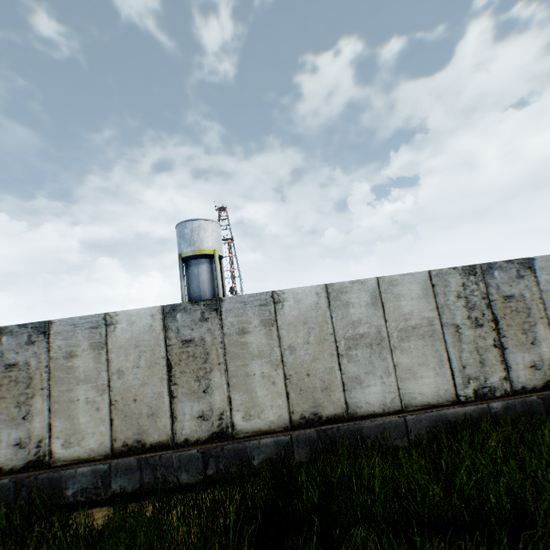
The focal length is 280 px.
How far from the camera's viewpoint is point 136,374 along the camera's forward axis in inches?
231

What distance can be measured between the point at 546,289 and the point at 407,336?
3.51 metres

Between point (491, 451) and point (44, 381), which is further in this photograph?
point (44, 381)

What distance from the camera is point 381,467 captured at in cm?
492

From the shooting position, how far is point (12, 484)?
544cm

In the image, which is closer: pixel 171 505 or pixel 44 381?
pixel 171 505

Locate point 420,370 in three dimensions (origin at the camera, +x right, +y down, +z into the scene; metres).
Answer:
(3.19, 2.10, 6.02)

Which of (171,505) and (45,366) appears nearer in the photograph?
(171,505)

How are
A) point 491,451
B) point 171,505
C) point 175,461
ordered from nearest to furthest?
point 491,451
point 171,505
point 175,461

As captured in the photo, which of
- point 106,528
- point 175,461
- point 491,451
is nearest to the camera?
point 106,528

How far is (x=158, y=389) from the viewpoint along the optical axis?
229 inches

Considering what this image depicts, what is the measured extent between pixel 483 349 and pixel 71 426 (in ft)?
29.4

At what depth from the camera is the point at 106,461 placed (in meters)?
5.55

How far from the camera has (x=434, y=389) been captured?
5.96m

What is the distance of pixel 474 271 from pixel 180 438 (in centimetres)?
749

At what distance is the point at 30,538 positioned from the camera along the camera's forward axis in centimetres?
400

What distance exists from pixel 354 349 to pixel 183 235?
21.5 meters

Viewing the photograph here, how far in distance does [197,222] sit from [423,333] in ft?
71.4

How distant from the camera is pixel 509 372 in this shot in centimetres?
606

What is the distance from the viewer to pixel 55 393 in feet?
18.9

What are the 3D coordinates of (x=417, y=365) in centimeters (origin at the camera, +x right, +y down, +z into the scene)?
(312, 199, 604)

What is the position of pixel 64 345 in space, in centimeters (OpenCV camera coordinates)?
(-451, 152, 591)

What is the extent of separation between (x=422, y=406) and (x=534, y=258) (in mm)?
4421
